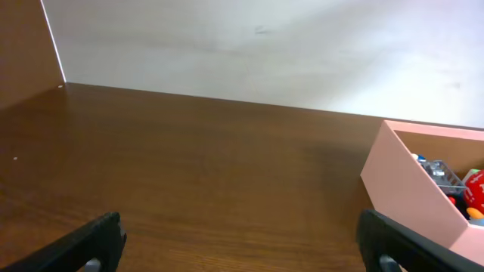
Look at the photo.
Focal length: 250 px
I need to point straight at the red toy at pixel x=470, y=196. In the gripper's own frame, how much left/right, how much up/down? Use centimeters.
right: 27.0, down: 11.9
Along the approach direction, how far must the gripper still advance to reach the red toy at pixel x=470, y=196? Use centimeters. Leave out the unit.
15.8
